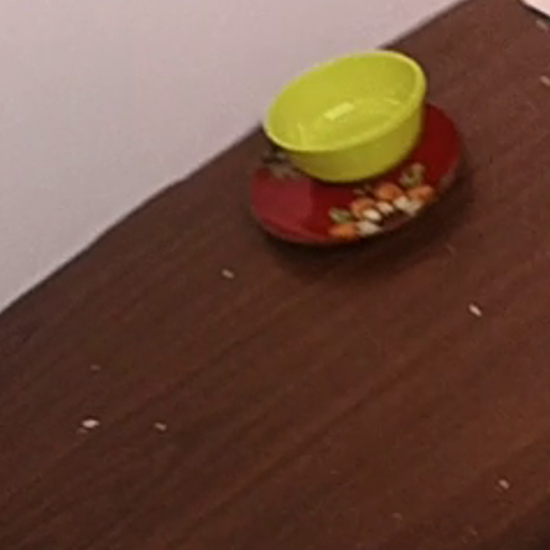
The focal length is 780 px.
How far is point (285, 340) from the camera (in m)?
0.476
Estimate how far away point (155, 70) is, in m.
0.568
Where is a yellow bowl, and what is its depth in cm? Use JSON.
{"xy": [329, 114], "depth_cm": 54.8}
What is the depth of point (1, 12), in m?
0.486
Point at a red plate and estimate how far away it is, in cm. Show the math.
Location: (303, 209)
Endpoints: (252, 212), (460, 156)
Size in the image = √((460 − 252)² + (212 − 156)²) = 215 px
Actual size ≈ 14.7 cm
Depth = focal length × actual size ÷ size in the image = 780 × 14.7 ÷ 215 = 53.3 cm
